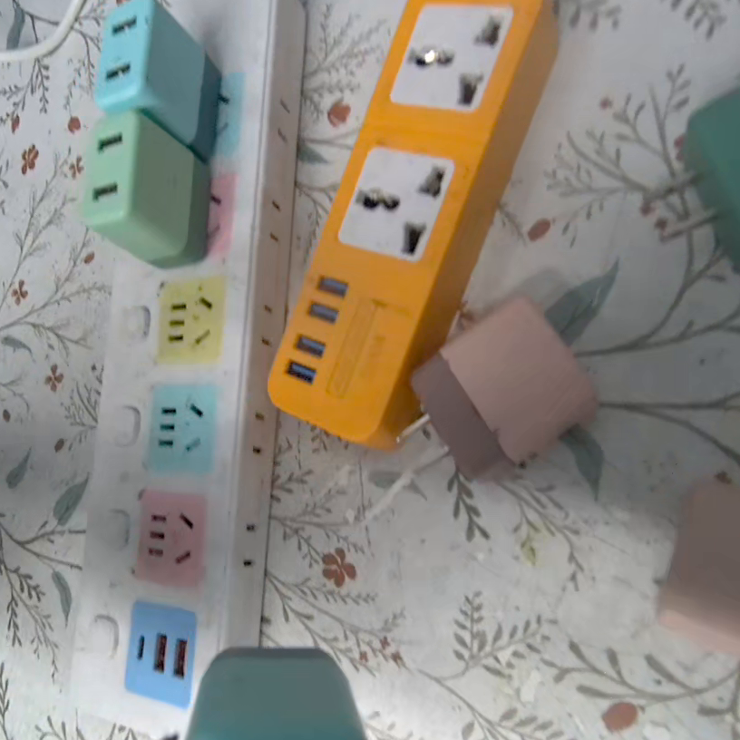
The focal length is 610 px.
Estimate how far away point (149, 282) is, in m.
0.27
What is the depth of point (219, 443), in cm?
24.1
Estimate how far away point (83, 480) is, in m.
0.32
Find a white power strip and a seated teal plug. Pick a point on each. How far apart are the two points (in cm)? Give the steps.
White power strip: at (169, 603), depth ≈ 24.3 cm
Seated teal plug: at (157, 73), depth ≈ 22.7 cm
Offset across the image ≈ 18.7 cm
Depth offset = 24.3 − 22.7 = 1.6 cm
Distance = √(offset across the image² + depth offset²) = √(18.7² + 1.6²) = 18.8 cm
